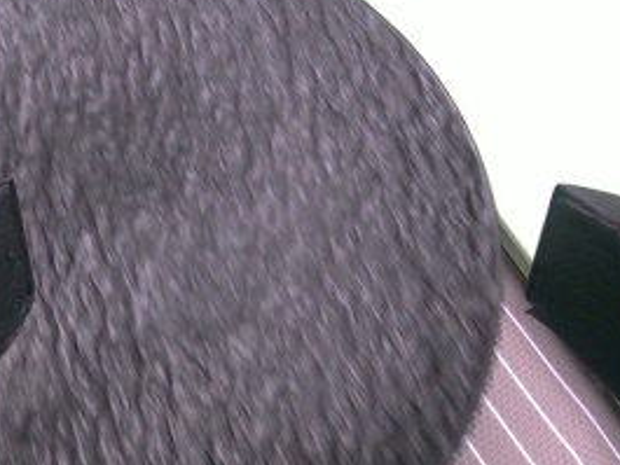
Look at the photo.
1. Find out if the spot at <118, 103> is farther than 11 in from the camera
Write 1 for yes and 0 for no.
0
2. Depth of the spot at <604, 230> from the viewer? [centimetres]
Approx. 7.8 cm
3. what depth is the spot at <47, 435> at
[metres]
Approx. 0.121 m
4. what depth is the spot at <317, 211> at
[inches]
Approx. 6.3 in
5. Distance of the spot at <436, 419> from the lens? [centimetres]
Approx. 13.5 cm
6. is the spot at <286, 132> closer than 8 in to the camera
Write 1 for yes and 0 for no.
1
